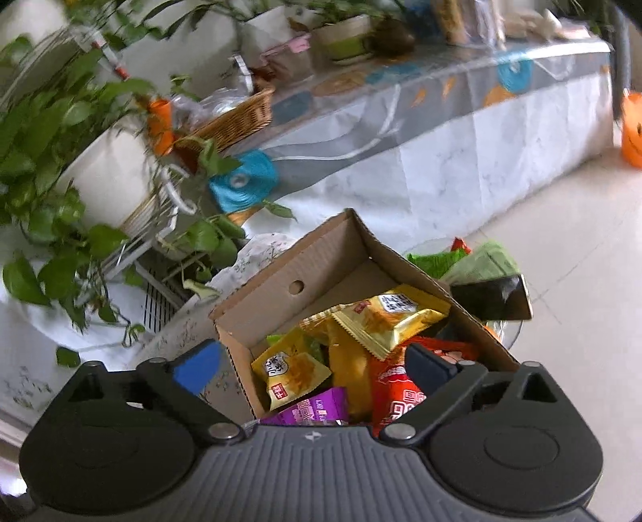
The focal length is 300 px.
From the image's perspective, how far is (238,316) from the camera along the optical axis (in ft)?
1.037

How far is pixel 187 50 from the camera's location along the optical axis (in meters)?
0.504

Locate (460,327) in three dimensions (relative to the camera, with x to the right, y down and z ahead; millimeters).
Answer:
(127, 45, 231)

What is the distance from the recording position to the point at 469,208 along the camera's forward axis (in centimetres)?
60.5

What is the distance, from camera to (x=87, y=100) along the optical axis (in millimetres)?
249

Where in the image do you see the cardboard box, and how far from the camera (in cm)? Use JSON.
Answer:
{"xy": [321, 261], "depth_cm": 33.2}

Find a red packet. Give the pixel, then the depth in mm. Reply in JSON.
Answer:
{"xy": [397, 398], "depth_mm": 194}

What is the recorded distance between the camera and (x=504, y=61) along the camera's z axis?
37.2cm

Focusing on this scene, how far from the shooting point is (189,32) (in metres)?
0.474

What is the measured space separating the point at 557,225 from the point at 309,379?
73.6cm

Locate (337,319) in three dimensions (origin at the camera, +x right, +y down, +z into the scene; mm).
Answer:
(22, 40, 261)

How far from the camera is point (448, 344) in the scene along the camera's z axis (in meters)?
0.219

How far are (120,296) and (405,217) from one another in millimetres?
641

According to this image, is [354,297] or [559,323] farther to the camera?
[559,323]

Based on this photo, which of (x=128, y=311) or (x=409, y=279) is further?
(x=128, y=311)

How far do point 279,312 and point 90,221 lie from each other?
0.915ft

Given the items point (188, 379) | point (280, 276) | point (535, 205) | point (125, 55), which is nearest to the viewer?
point (188, 379)

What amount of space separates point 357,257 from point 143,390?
301 millimetres

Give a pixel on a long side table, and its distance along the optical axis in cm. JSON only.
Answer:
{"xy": [462, 133], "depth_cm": 47.0}

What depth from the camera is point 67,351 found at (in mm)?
321
